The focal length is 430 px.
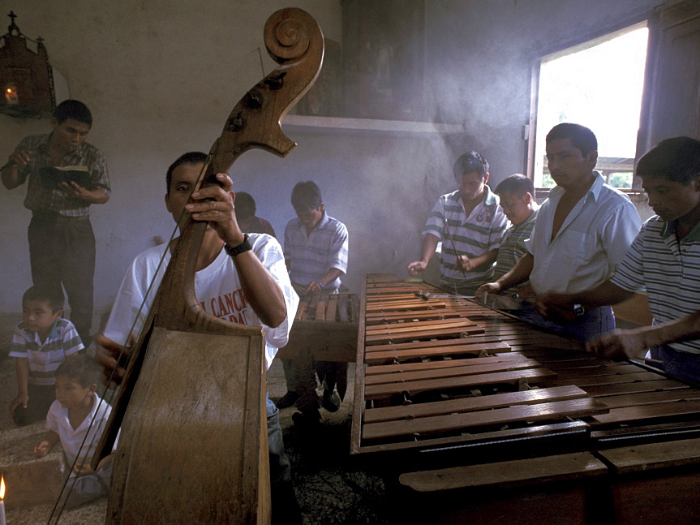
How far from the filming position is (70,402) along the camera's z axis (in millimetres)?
2828

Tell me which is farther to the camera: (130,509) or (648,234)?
(648,234)

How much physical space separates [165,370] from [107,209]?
4.87 metres

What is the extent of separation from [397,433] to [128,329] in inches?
44.0

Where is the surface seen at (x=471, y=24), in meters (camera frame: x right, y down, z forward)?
(1.50, -2.93, 5.33)

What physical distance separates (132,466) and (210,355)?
275 millimetres

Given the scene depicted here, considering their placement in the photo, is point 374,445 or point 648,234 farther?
point 648,234

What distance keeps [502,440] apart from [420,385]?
0.40m

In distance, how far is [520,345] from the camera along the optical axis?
2.00 m

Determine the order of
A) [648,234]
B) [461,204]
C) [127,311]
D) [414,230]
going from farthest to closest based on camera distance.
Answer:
[414,230], [461,204], [648,234], [127,311]

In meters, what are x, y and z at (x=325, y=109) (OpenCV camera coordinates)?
(-0.31, -1.96, 5.52)

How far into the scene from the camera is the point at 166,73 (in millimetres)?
5155

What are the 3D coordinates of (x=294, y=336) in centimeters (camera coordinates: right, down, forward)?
(-37, 49, 288)

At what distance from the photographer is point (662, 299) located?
2.14 meters

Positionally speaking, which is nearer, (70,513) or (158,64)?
(70,513)

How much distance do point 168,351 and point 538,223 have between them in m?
2.64

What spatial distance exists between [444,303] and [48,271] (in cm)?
401

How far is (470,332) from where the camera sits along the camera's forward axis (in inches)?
86.7

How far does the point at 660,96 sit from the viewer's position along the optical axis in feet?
12.2

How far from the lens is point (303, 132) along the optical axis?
5.70 m

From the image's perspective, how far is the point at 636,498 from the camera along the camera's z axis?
1.22 meters

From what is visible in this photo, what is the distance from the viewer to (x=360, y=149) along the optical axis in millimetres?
5956

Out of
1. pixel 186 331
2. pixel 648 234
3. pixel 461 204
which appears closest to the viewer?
pixel 186 331
